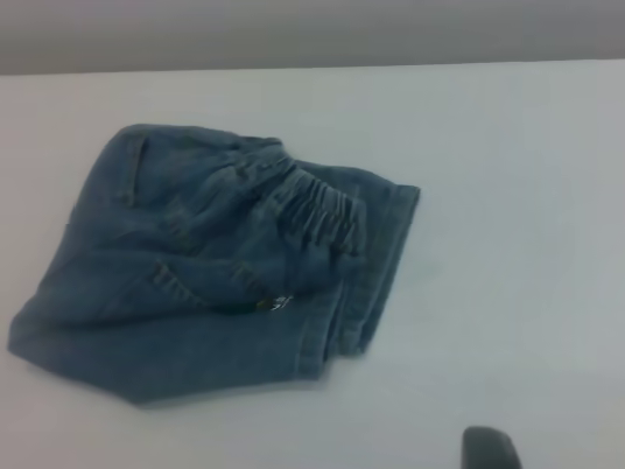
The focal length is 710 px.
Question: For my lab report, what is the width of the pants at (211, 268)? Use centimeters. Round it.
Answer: about 26 cm

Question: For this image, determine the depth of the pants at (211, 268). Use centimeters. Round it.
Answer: about 50 cm

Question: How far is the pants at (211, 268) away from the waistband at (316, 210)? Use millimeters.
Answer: about 88 mm

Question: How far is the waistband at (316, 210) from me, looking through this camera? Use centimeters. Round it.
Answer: about 53 cm

